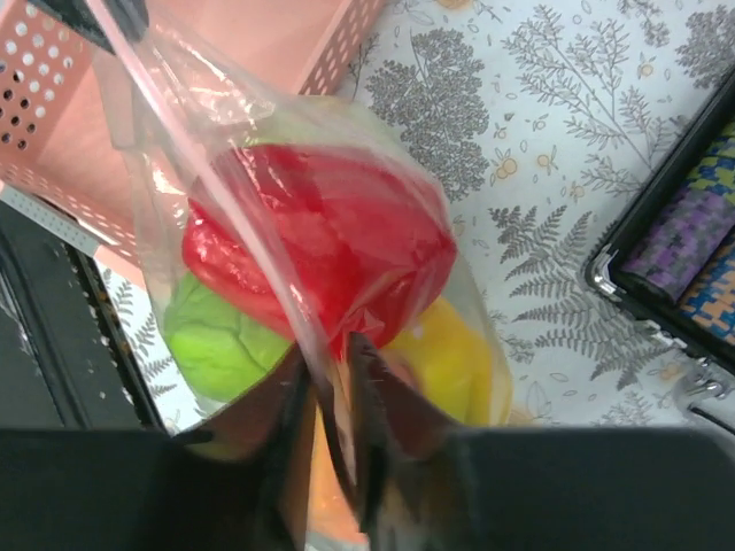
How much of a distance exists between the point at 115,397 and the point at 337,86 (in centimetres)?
30.1

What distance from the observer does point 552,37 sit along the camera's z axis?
1.232 ft

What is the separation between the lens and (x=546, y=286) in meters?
0.367

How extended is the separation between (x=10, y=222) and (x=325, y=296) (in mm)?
384

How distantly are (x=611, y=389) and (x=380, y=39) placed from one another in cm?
30.9

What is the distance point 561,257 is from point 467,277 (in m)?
0.069

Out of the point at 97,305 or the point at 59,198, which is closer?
the point at 59,198

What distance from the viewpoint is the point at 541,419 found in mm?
363

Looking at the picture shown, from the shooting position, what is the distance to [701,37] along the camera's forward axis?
36.9cm

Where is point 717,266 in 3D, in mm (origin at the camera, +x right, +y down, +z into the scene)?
(221, -5, 326)

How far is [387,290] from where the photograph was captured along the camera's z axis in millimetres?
156

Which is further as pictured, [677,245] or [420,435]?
[677,245]

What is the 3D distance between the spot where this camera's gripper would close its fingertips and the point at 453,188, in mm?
252

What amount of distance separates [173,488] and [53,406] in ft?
1.425

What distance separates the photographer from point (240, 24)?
388 mm

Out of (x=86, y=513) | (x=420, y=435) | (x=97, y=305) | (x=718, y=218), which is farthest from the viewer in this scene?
(x=97, y=305)

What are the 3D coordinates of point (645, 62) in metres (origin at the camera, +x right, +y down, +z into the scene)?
(0.200, -0.154, 0.370)

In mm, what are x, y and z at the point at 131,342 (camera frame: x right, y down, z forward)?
(-189, 54, 384)

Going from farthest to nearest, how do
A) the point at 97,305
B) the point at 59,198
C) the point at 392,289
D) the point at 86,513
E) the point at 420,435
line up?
the point at 97,305 → the point at 59,198 → the point at 392,289 → the point at 420,435 → the point at 86,513

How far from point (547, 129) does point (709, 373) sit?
0.195 m

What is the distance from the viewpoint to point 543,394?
0.363m

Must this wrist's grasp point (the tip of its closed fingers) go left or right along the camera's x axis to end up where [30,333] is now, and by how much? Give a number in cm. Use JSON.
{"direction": "left", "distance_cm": 26.8}

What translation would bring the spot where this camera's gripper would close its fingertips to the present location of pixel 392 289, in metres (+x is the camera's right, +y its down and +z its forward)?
(0.018, -0.015, 0.008)

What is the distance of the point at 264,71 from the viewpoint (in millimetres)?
384

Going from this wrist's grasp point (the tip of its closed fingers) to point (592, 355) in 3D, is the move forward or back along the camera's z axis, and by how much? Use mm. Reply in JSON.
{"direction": "forward", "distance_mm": 214}

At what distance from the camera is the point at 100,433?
0.108 feet

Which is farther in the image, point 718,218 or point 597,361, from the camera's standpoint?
point 597,361
